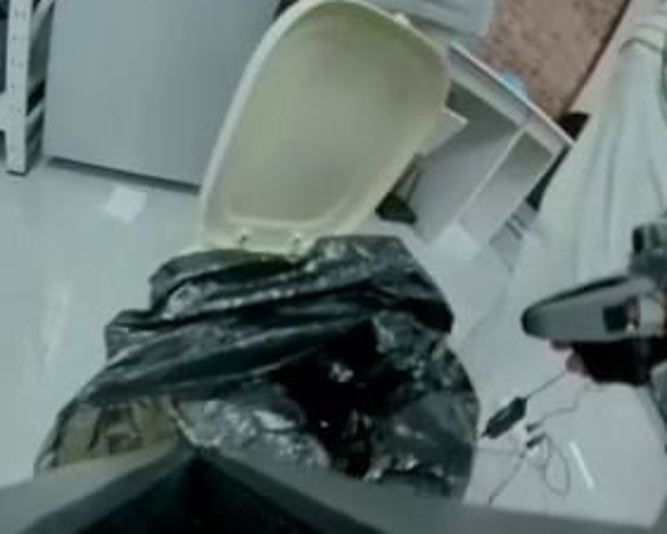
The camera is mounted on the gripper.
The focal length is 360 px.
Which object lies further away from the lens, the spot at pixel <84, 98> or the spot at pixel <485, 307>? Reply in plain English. It would be the spot at pixel <485, 307>.
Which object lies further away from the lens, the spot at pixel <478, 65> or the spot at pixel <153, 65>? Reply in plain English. It would be the spot at pixel <478, 65>.
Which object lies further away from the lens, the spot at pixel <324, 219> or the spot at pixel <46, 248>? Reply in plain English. It would be the spot at pixel <46, 248>.
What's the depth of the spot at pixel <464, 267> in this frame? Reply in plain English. The spot at pixel <464, 267> sits about 188.6 centimetres away.
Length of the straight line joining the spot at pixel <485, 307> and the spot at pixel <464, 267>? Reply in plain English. ~24.8 centimetres
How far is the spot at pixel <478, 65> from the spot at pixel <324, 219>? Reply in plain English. It's about 108.1 centimetres.
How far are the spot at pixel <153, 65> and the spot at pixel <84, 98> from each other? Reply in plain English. Roughly 20.5 centimetres.
